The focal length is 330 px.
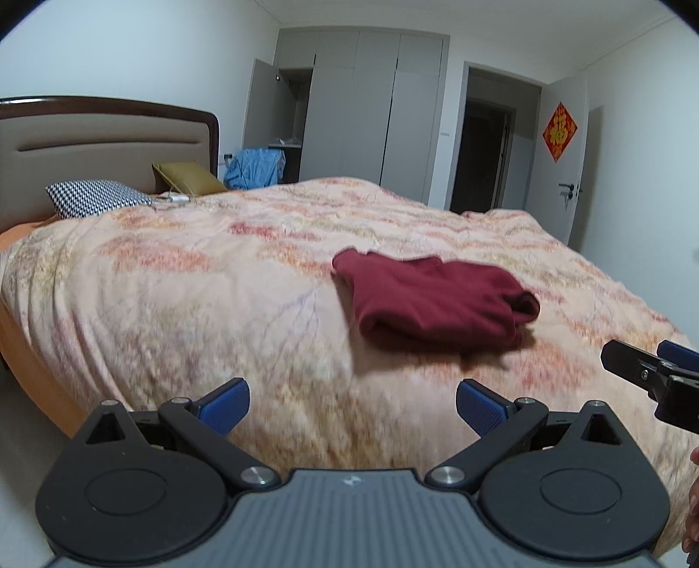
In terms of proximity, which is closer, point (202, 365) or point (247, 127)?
point (202, 365)

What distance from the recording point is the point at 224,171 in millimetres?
2622

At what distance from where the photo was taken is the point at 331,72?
8.862 feet

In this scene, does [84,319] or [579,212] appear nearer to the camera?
[84,319]

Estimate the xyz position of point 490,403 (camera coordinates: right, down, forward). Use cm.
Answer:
(5.0, 3.7, 10.9)

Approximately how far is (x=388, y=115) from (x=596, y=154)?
2028mm

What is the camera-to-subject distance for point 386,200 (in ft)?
5.750

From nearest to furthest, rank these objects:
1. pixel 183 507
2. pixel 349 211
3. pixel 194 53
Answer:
1. pixel 183 507
2. pixel 349 211
3. pixel 194 53

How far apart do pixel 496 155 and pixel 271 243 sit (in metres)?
4.591

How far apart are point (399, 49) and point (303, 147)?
4.778 feet

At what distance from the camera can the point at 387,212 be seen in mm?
1383

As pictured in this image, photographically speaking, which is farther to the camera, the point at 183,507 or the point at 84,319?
the point at 84,319

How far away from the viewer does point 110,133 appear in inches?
44.74

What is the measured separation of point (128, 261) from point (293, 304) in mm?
304

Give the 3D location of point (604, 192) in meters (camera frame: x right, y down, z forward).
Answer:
(2.092, -0.931, 2.015)

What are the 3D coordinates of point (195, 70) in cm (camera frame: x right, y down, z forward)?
(-121.9, -177.4, 177.7)

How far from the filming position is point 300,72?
9.363 feet

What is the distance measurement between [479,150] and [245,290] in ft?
15.554

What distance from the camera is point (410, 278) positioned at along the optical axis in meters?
0.415

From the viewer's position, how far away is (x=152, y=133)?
143.0cm

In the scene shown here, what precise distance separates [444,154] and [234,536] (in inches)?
129.23

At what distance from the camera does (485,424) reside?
111 millimetres

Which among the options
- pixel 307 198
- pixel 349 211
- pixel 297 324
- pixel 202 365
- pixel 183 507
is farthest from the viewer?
pixel 307 198
